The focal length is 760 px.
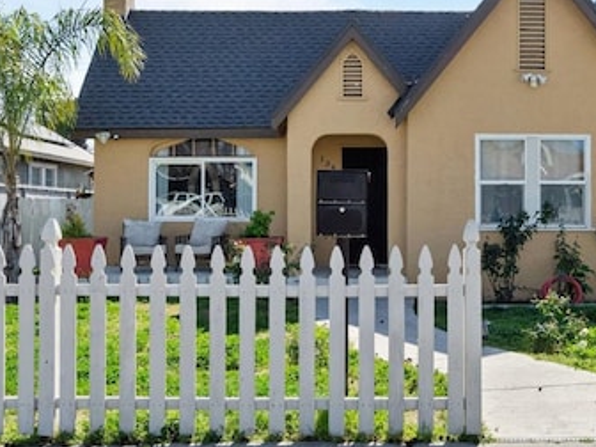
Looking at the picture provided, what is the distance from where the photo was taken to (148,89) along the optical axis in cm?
1688

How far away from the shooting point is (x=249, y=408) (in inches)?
209

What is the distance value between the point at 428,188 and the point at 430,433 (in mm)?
8619

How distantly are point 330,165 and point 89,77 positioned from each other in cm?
566

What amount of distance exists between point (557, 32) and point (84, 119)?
964 centimetres

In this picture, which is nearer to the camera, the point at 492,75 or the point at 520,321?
the point at 520,321

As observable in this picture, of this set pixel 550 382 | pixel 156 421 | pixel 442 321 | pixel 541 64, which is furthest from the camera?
pixel 541 64

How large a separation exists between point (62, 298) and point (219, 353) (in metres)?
1.18

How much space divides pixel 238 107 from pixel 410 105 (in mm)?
4580

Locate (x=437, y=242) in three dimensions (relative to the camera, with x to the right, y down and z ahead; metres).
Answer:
(2.51, 0.33, 13.55)

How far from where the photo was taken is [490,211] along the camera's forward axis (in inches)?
529

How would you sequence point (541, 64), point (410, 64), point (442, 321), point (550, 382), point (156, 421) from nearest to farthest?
point (156, 421)
point (550, 382)
point (442, 321)
point (541, 64)
point (410, 64)

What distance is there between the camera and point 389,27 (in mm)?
17262

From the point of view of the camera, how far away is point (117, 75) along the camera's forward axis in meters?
17.2

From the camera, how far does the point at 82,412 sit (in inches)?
250

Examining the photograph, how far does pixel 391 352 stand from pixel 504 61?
9274mm

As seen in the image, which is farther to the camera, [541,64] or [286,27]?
[286,27]

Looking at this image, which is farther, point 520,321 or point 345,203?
point 520,321

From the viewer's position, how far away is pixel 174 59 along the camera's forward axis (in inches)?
692

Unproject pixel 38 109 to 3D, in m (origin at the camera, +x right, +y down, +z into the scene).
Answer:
(-4.21, -1.87, 12.91)

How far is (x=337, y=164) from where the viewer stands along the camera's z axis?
16.4m

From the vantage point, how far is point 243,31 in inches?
723

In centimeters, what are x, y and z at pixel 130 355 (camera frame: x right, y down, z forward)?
(-114, 91, 540)
